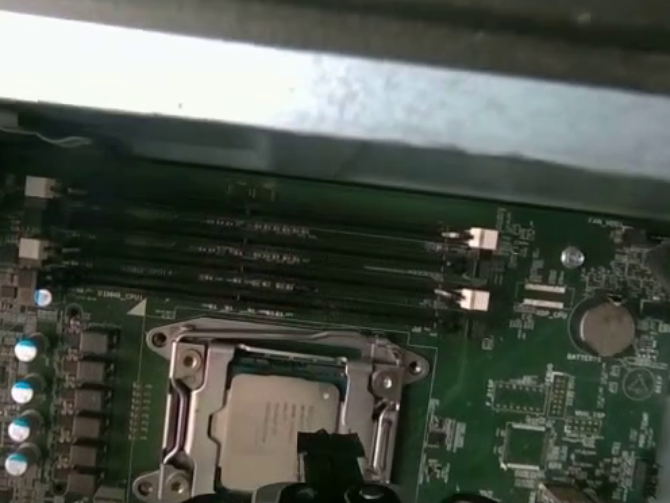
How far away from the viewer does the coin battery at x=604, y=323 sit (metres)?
Approx. 0.200 metres
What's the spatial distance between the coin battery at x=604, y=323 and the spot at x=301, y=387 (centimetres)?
Approx. 11.2 centimetres
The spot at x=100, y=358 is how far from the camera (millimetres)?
Approx. 187 millimetres
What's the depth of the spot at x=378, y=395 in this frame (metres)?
Approx. 0.194 metres
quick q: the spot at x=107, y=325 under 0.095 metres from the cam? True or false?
False
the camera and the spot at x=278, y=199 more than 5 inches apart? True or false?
True
